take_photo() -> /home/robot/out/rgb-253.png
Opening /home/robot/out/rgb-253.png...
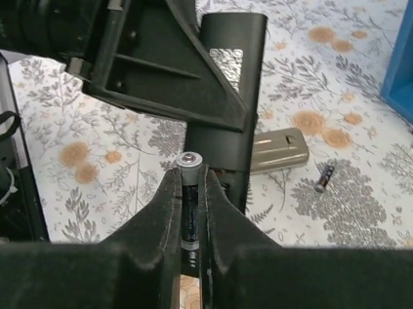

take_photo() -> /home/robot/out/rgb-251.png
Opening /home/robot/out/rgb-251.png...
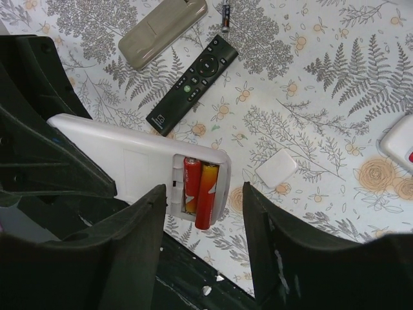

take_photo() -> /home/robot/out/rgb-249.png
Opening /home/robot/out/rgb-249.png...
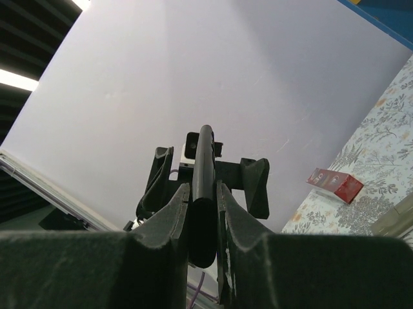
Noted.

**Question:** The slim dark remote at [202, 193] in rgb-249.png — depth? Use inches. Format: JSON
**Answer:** {"result_in": 4.6}

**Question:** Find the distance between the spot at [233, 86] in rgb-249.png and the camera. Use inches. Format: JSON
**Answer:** {"result_in": 31.4}

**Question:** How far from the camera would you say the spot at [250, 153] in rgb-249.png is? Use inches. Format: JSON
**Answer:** {"result_in": 31.8}

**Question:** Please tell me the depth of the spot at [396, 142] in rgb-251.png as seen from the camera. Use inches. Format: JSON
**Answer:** {"result_in": 11.7}

